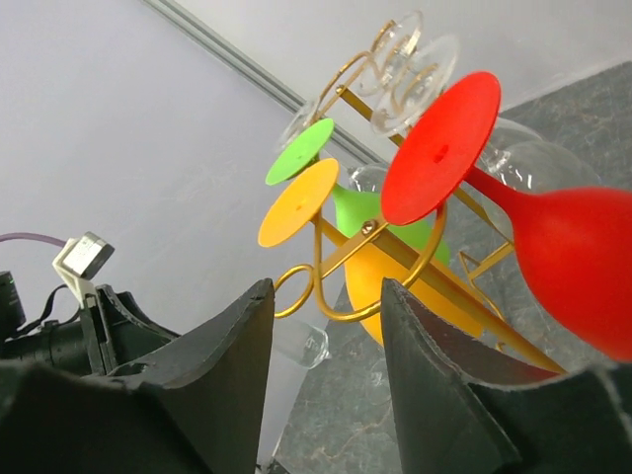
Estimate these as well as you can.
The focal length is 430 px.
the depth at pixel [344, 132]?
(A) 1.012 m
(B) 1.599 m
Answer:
(A)
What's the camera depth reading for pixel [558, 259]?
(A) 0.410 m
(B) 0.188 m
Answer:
(B)
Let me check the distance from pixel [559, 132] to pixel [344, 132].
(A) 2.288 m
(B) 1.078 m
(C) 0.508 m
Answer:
(C)
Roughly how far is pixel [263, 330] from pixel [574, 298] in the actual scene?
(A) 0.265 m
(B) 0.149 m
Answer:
(B)
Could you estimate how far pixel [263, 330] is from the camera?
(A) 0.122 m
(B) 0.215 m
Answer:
(A)
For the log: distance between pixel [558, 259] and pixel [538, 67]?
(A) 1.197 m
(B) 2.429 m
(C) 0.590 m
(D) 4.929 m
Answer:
(C)
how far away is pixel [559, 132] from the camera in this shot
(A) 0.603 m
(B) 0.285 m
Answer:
(A)
